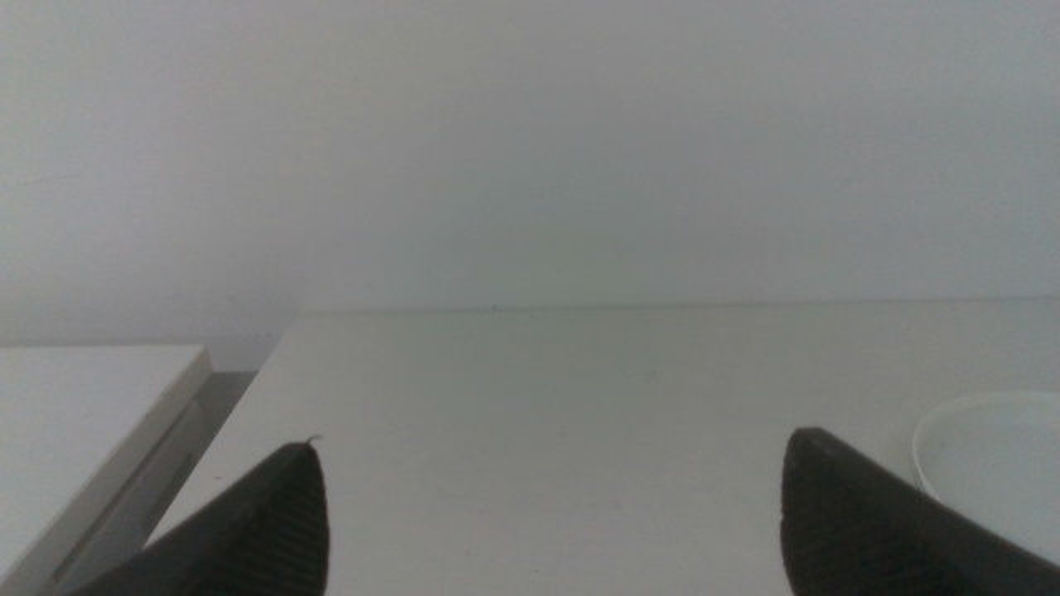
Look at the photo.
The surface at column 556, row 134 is 14.9 cm above the work surface.
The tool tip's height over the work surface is 20.6 cm.
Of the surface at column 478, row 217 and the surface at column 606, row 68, the surface at column 606, row 68 is higher.
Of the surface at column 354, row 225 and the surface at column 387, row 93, the surface at column 354, row 225 is lower.
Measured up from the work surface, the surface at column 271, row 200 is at 10.1 cm.
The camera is 28.2 cm above the work surface.
